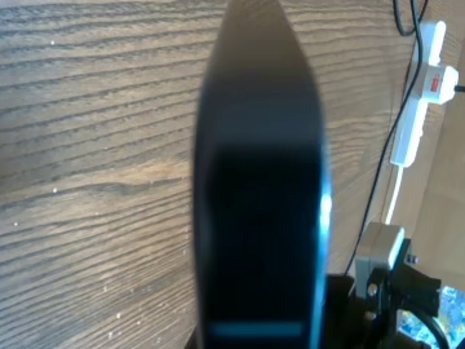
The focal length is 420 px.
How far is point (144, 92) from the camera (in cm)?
19.8
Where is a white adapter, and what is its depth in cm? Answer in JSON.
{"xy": [437, 79], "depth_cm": 55.1}
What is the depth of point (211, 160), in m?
0.046
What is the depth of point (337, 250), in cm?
52.9
